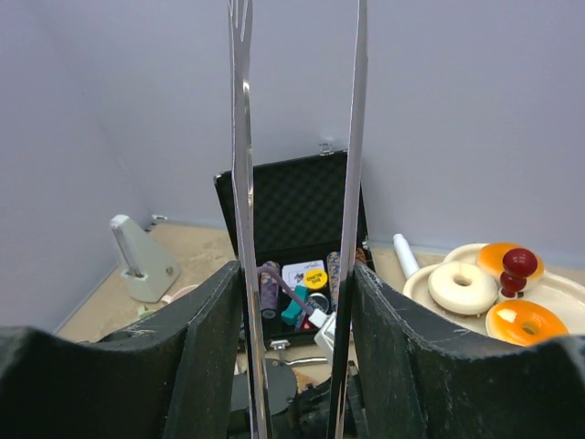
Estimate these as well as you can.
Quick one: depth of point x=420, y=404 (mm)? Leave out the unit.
63

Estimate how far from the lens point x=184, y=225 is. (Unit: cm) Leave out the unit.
104.6

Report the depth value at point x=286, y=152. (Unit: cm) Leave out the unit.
78.7

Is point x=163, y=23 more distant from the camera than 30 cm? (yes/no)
yes

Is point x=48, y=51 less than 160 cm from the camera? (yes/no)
yes

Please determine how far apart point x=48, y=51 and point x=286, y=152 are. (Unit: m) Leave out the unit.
0.583

